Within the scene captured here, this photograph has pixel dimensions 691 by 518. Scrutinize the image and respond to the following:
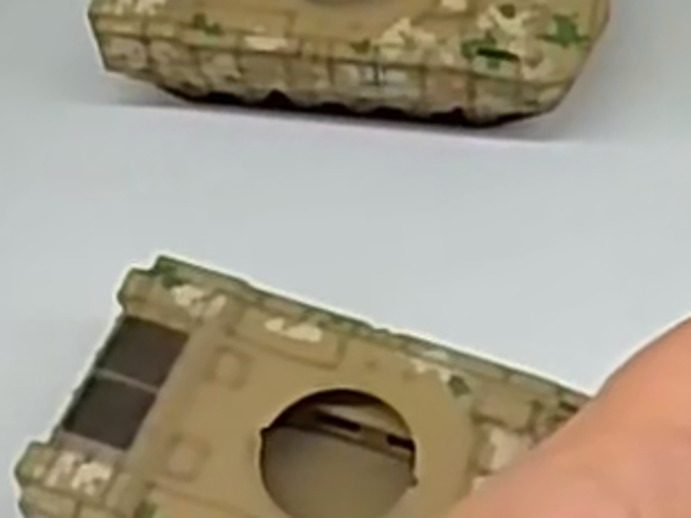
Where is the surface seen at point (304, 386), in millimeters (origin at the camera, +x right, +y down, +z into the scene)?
(-7, 21, 263)

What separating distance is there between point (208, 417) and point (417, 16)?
0.303 feet

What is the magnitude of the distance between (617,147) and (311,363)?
0.09m

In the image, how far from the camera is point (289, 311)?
10.69 inches

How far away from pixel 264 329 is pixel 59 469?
0.04 meters

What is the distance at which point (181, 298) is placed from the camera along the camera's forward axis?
0.894 ft

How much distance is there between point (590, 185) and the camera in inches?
12.40

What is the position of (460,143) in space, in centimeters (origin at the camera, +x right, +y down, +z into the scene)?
(2.3, -2.3, 32.0)

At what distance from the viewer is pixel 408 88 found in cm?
30.6

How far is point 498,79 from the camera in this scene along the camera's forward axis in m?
0.30

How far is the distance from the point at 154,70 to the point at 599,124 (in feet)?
0.29

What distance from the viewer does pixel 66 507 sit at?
0.828 feet

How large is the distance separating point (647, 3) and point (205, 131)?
0.316ft

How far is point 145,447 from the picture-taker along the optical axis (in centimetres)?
25.7

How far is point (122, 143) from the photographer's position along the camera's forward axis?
0.32 metres

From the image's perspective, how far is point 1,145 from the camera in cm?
31.9

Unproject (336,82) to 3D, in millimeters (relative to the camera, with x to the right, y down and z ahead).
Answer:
(-2, -34, 308)
